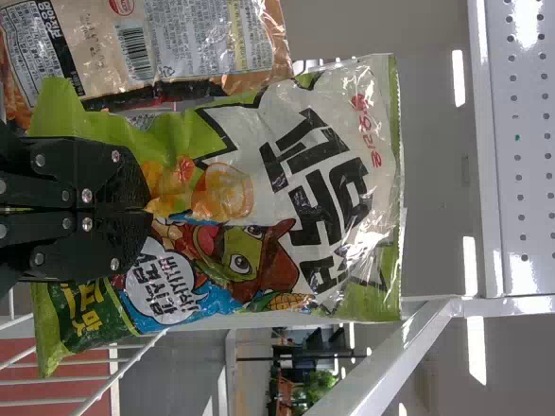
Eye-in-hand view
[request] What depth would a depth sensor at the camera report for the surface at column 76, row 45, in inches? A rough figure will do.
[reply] 9 in
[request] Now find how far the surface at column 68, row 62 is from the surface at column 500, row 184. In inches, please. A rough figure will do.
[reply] 13 in
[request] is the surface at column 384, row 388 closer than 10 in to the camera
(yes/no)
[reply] yes
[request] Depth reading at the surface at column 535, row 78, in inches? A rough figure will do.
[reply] 12 in
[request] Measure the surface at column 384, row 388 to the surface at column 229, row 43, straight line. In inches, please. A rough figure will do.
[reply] 9 in
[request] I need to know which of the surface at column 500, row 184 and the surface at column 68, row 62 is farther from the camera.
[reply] the surface at column 500, row 184
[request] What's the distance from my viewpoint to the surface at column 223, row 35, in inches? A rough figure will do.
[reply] 10 in
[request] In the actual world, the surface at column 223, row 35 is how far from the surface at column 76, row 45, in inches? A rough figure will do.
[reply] 4 in
